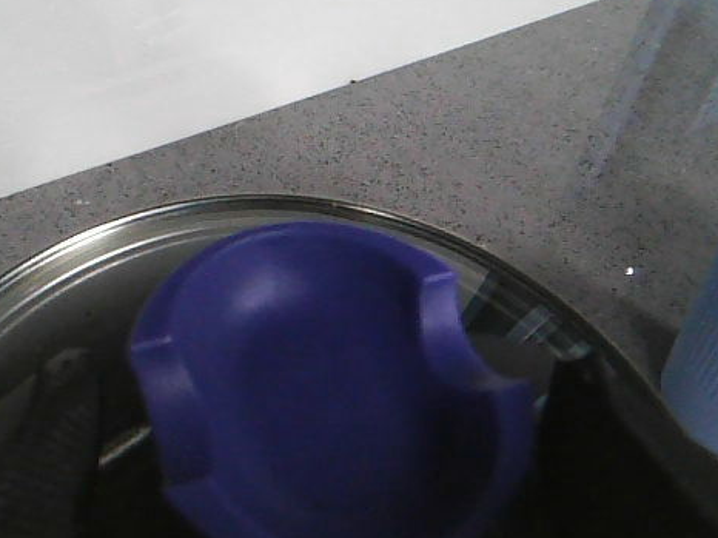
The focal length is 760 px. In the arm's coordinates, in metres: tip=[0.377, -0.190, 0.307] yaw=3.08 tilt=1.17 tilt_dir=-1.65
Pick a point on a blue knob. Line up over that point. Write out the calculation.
Blue knob: pixel (328, 409)
Going straight down, the gripper lands at: (324, 422)
Gap right in the image: about 0.001 m
Gap up in the image: about 0.002 m
Image right, in the arm's axes = (cos(yaw), sin(yaw)) = (cos(3.08), sin(3.08)) = (-0.998, 0.062)
Image up, in the arm's axes = (-sin(yaw), cos(yaw)) = (-0.062, -0.998)
Move = gap right * image right + gap up * image up = 0.001 * (-0.998, 0.062) + 0.002 * (-0.062, -0.998) = (-0.001, -0.002) m
New position = tip + move = (0.377, -0.190) + (-0.001, -0.002) = (0.376, -0.192) m
Length of the move = sqrt((-0.001)^2 + (-0.002)^2) = 0.002 m
Lined up before moving (within 0.02 m)? 0.002 < 0.02, so yes
